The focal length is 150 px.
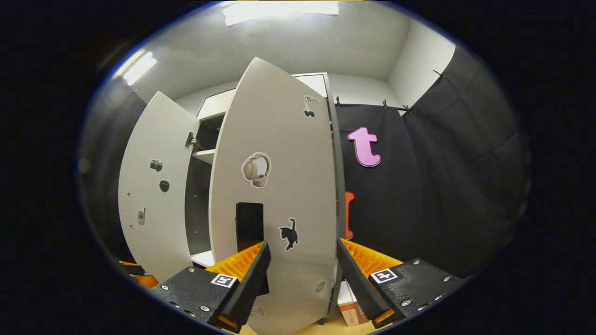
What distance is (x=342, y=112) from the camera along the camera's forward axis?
3.018ft

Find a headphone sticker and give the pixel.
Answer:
(256, 170)

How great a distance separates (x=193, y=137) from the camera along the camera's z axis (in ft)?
1.424

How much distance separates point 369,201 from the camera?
71.7 cm

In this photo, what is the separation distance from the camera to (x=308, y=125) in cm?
30.1

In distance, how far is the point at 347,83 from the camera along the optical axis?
5.238ft

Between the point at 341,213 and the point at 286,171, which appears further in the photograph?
the point at 341,213

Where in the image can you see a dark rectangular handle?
(249, 225)

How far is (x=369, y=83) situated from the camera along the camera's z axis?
1565mm

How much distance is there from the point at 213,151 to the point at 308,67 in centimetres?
200.1

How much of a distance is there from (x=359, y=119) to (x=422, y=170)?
555 mm

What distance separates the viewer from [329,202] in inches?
11.59

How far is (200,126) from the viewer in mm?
469

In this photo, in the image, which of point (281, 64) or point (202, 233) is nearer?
point (202, 233)

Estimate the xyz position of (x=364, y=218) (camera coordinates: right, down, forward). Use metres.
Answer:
(0.349, 0.289, 0.697)

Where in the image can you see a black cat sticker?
(289,234)

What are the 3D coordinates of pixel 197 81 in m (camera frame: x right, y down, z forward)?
(-1.691, -1.701, 1.578)

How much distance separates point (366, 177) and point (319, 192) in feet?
1.920

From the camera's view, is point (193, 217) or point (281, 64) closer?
point (193, 217)

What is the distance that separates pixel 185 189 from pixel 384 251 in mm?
982
